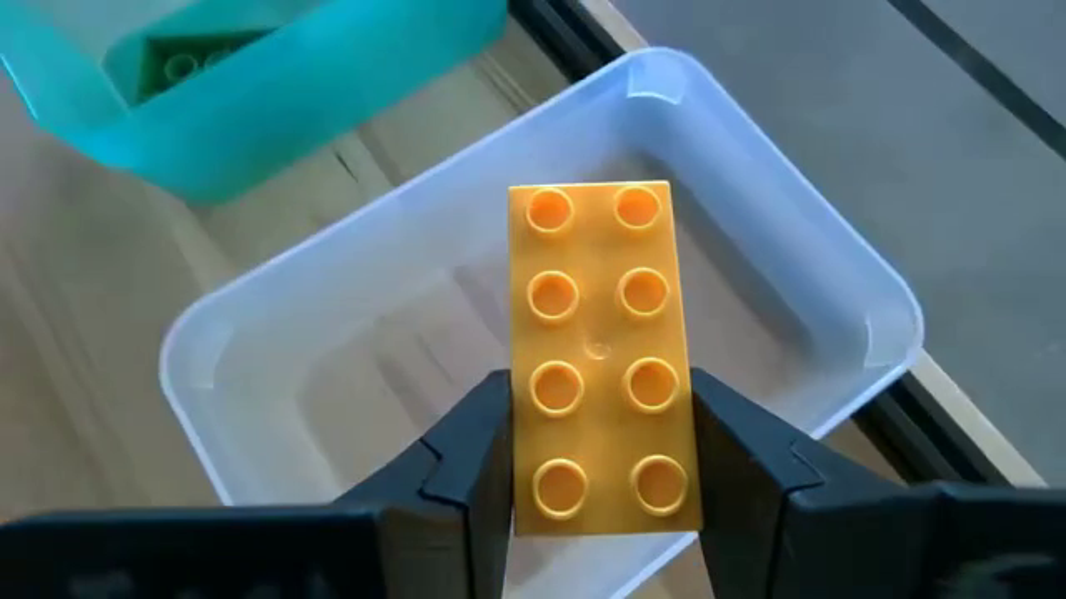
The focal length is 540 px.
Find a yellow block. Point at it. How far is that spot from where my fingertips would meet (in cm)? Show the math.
Where the fingertips would meet: pixel (596, 393), depth ≈ 10.9 cm
Yellow block: pixel (595, 360), depth ≈ 9.2 cm
Forward = object depth - fingertip depth = 9.2 - 10.9 = -1.7 cm
Right of the fingertips ≈ -0.2 cm
Down from the fingertips ≈ -0.9 cm
Straight-line distance = √(forward² + right² + down²) = √((-1.7)² + (-0.2)² + (-0.9)²) = 1.9 cm
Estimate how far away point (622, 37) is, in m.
0.256
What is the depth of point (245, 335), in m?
0.177
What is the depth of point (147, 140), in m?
0.178
